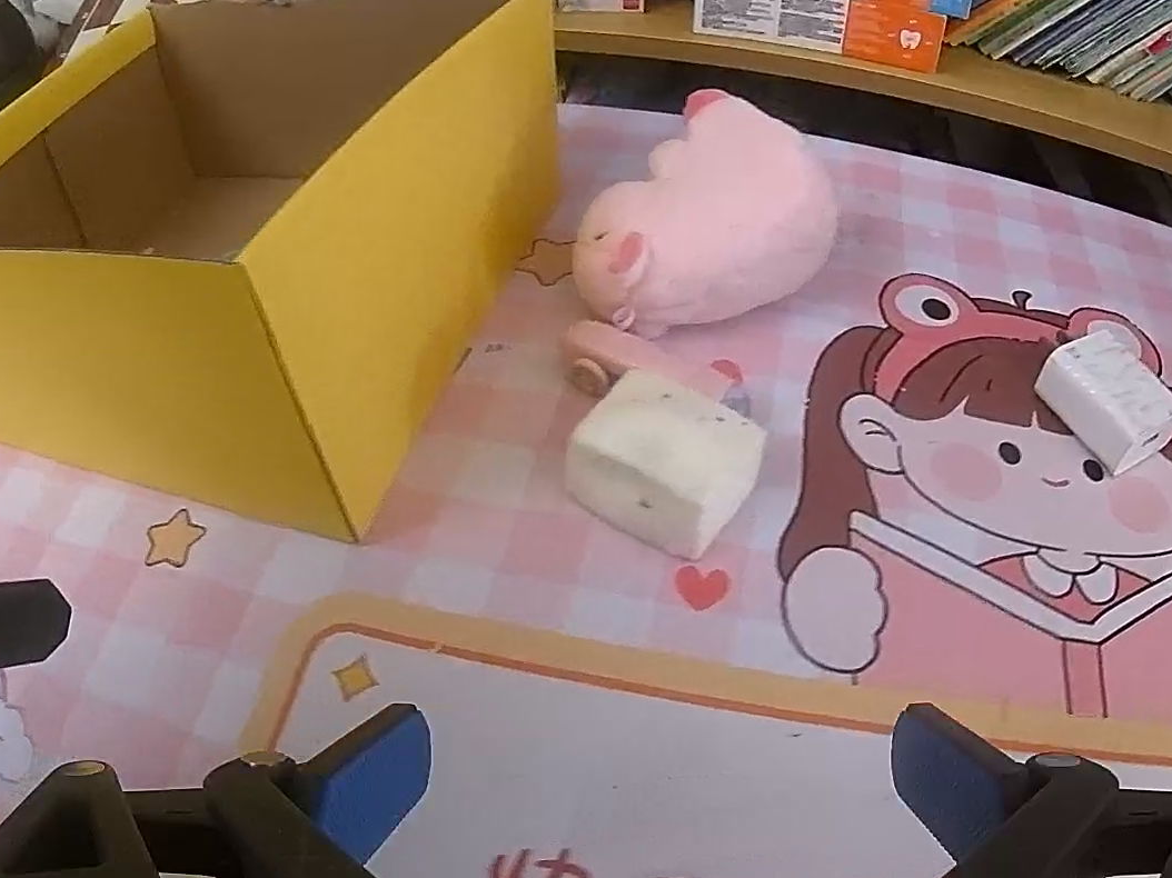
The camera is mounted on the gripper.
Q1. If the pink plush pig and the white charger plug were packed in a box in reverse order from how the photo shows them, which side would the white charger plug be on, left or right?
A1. Left.

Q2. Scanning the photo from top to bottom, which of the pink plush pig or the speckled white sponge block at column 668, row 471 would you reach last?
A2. The speckled white sponge block.

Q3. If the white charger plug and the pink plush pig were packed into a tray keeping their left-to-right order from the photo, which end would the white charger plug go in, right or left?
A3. Right.

